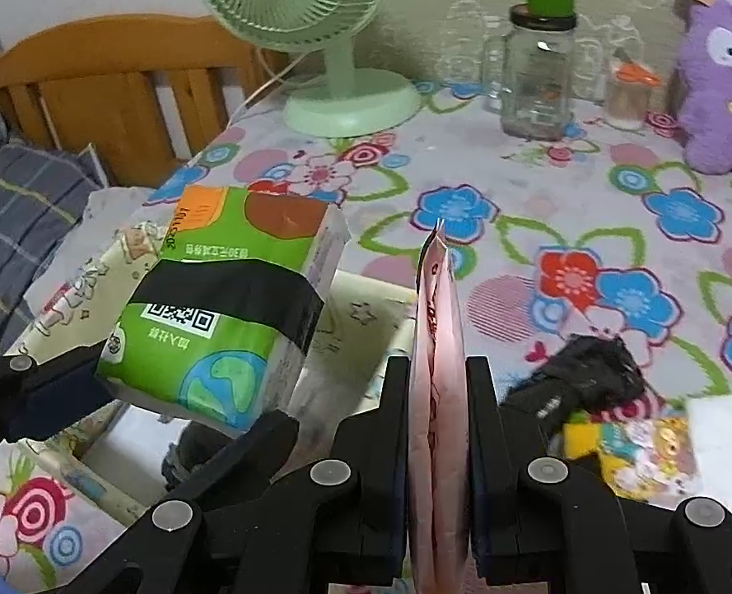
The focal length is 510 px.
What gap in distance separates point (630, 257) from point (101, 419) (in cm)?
41.4

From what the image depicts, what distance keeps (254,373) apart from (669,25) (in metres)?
0.635

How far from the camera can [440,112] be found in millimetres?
585

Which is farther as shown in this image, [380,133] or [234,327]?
[380,133]

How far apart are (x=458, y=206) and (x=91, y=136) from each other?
0.904 metres

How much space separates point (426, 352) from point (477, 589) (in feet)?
0.633

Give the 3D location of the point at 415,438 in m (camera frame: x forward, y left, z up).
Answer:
(0.089, -0.008, -0.026)

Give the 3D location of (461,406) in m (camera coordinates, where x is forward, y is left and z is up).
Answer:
(0.091, -0.017, -0.020)

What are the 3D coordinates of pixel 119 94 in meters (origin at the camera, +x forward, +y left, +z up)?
(0.850, 0.493, 0.375)

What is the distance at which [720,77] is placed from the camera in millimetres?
405

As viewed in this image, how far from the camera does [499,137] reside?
526mm

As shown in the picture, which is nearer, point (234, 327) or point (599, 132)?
point (234, 327)

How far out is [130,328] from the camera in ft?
0.431

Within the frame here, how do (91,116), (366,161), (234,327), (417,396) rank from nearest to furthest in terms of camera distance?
(417,396), (234,327), (366,161), (91,116)

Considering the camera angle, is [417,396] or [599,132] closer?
[417,396]

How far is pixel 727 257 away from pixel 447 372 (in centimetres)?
39.8

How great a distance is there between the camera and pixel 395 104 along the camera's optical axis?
0.573m

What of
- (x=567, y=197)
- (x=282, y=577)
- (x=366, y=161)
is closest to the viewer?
(x=282, y=577)

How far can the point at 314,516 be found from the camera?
7.4cm

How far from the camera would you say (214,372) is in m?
0.123

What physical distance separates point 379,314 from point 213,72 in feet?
2.252

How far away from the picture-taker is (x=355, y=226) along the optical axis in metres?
0.440

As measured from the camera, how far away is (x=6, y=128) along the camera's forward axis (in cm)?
101.2
